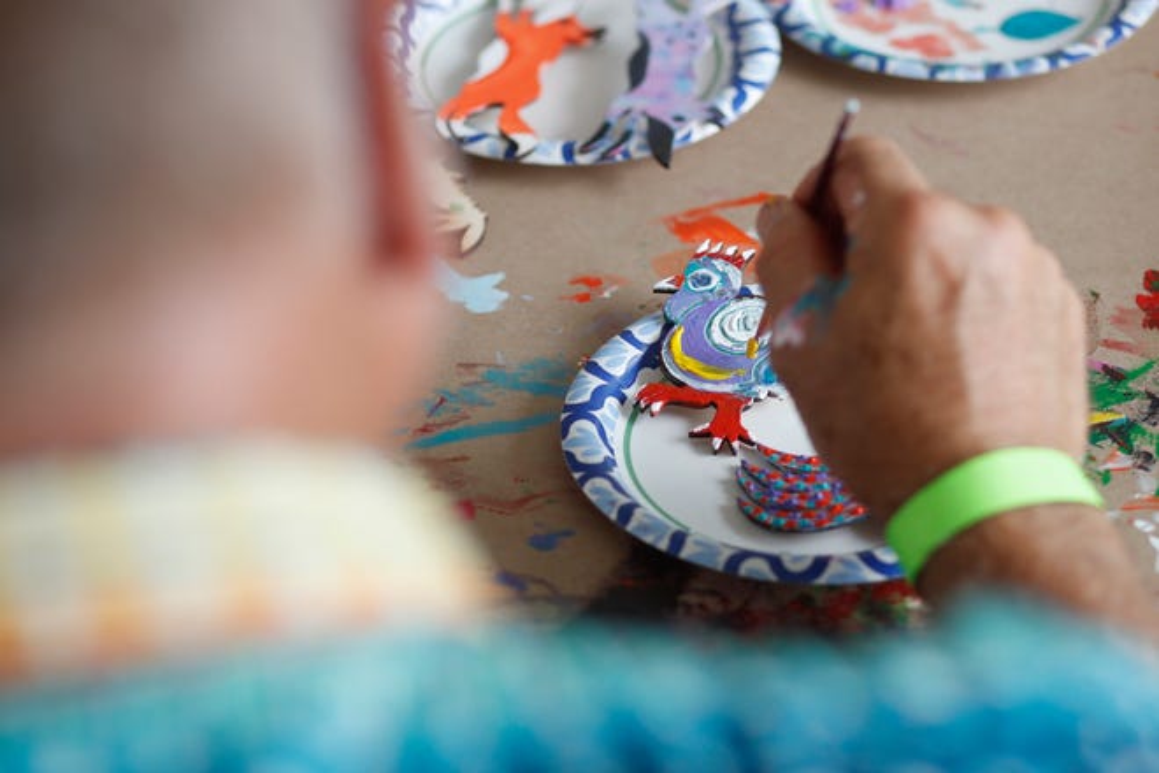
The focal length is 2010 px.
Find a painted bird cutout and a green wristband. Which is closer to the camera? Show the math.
Painted bird cutout: pixel (734, 385), depth ≈ 92.2 cm
Green wristband: pixel (984, 498), depth ≈ 75.1 cm
Depths: 75.1 < 92.2
Answer: green wristband
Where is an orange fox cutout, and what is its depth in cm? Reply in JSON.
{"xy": [517, 71], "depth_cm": 113.0}
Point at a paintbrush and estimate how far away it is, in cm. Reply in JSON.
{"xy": [835, 236], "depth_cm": 84.2}
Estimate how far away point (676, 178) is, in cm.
106.8
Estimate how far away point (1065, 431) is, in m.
0.782
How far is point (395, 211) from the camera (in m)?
0.543
